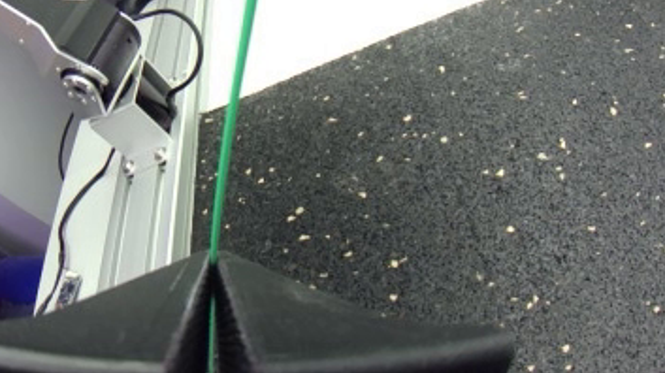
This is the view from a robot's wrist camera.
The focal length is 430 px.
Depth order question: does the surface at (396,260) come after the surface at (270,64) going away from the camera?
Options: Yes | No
No
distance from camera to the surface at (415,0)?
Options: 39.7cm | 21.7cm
39.7cm
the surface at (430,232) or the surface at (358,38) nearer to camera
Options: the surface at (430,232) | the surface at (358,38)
the surface at (430,232)
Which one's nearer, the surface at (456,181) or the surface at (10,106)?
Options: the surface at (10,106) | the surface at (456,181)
the surface at (456,181)
